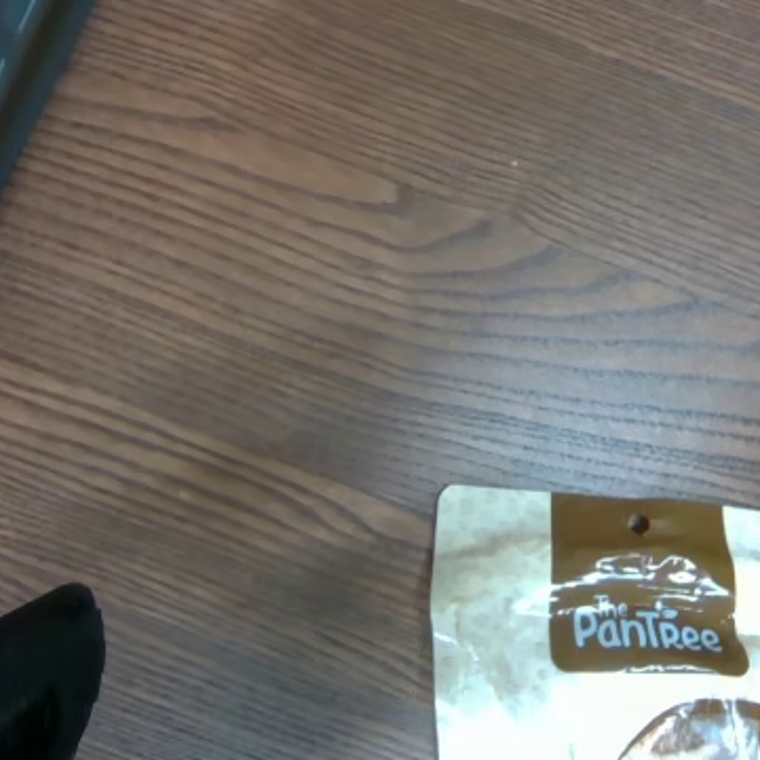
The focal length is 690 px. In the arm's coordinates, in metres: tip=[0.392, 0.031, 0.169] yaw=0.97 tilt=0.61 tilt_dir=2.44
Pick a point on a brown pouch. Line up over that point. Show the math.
Brown pouch: at (630, 611)
Where the gripper would land: (415, 533)
Error right in the picture ≈ 0.077 m
Error up in the picture ≈ -0.025 m
Picture right, in the arm's axes = (cos(yaw), sin(yaw)) = (cos(0.97), sin(0.97)) = (0.565, 0.825)
Picture up, in the arm's axes = (-sin(yaw), cos(yaw)) = (-0.825, 0.565)
Move = error right × picture right + error up × picture up = 0.077 × (0.565, 0.825) + (-0.025) × (-0.825, 0.565) = (0.064, 0.049) m
Target = tip + move = (0.392, 0.031) + (0.064, 0.049) = (0.456, 0.080) m
Length of the move = √(0.064² + 0.049²) = 0.081 m
Lined up before the move (within 0.02 m)? 0.081 ≥ 0.02, so no
